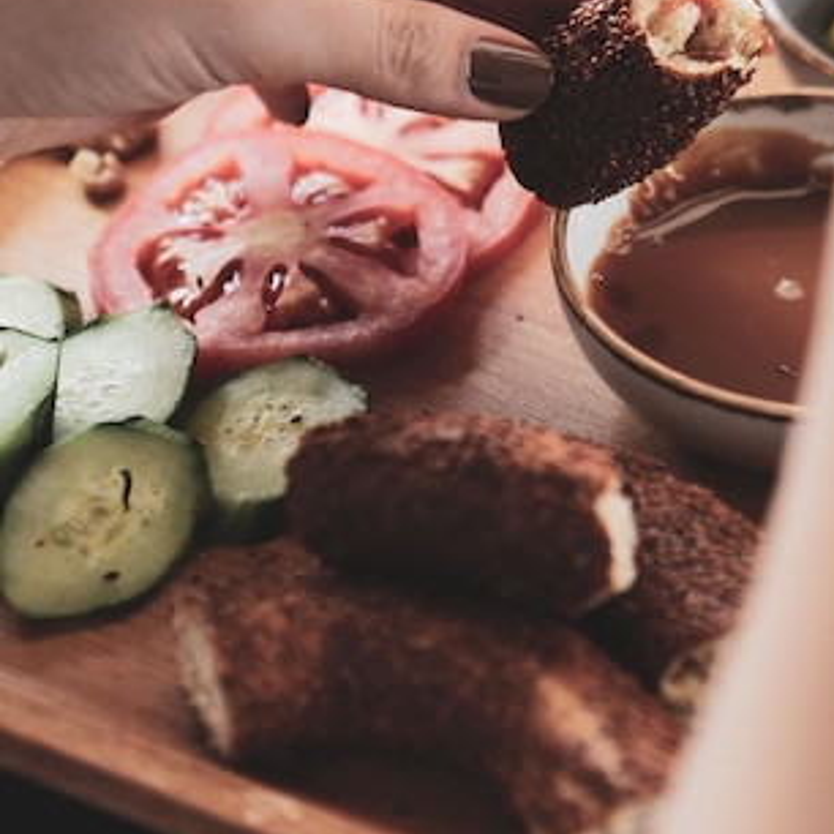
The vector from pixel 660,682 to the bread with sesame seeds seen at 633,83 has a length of 0.118 meters.
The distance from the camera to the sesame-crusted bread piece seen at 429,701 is 0.497 meters.
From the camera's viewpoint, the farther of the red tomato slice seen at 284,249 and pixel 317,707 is the red tomato slice seen at 284,249.
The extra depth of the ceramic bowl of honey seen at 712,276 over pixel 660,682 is 0.080 meters.
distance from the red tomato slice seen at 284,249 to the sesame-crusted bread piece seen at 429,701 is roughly 0.140 meters
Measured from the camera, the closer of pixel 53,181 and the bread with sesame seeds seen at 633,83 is the bread with sesame seeds seen at 633,83.
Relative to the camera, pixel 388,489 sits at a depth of 0.506 meters.
